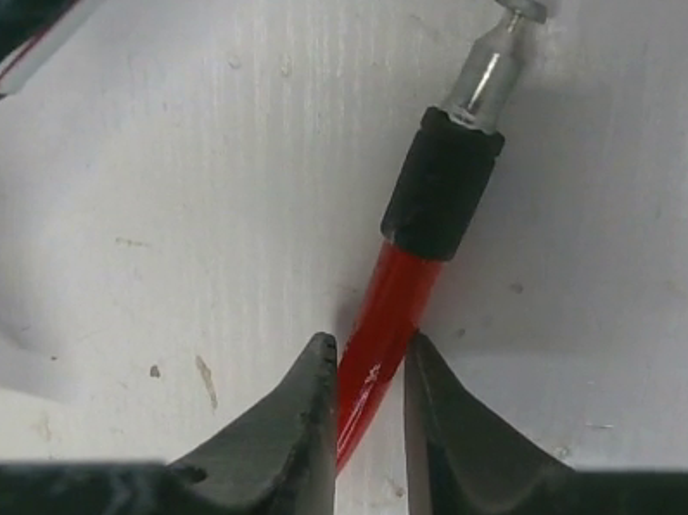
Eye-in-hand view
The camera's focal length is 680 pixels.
How far off is the surface at x=211, y=239 from whoever took this picture? Round it. Use a full sentence.
Answer:
The camera sees the surface at x=211, y=239 at a depth of 16 cm.
How far off is the surface at x=657, y=353 from whoever took this picture? Round it. Use a full sentence.
Answer:
The camera sees the surface at x=657, y=353 at a depth of 13 cm.
How far off is the surface at x=536, y=324 from whoever took this picture? Round it. Use a full sentence.
Answer:
The camera sees the surface at x=536, y=324 at a depth of 14 cm.
